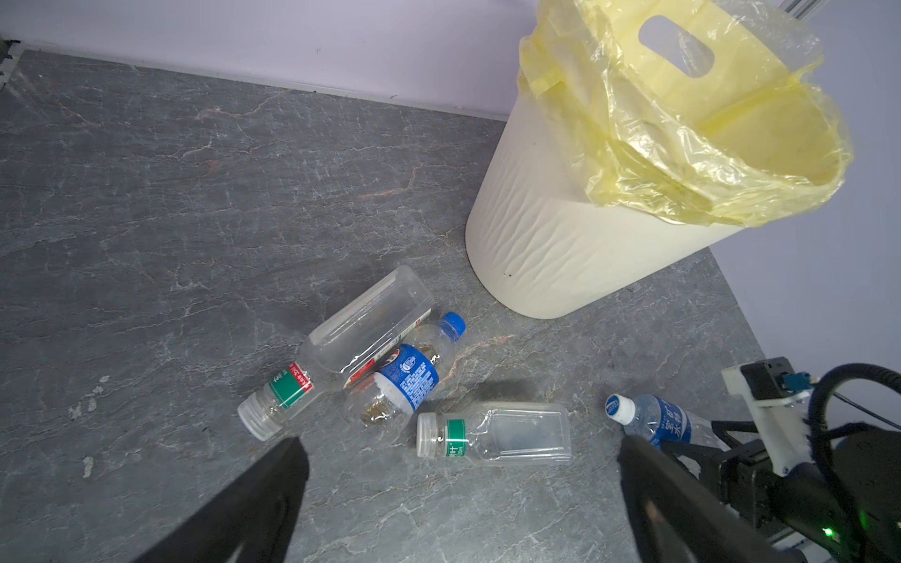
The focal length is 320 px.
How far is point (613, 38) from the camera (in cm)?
19.6
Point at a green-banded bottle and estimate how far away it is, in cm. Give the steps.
Position in the image: (502, 434)
Endpoints: (416, 433), (570, 433)
Apparent size = 570 - 416 = 154 px
Physical size ~ 16.3 cm
Depth = focal length * physical size / apparent size = 320 * 16.3 / 154 = 33.9 cm
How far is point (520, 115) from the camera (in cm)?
29.8
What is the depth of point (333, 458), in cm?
32.4
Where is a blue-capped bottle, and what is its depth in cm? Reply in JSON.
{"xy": [407, 376], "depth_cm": 32.1}
